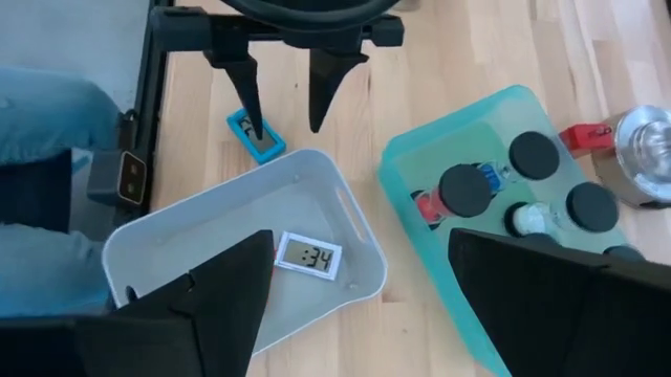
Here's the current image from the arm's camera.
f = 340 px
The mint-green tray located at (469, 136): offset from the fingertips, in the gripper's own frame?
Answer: right 15.4 cm, down 3.3 cm and forward 31.7 cm
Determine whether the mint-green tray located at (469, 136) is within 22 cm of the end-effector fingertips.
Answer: no
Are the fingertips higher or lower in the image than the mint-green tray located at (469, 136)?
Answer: lower
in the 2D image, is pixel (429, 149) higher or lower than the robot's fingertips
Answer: higher
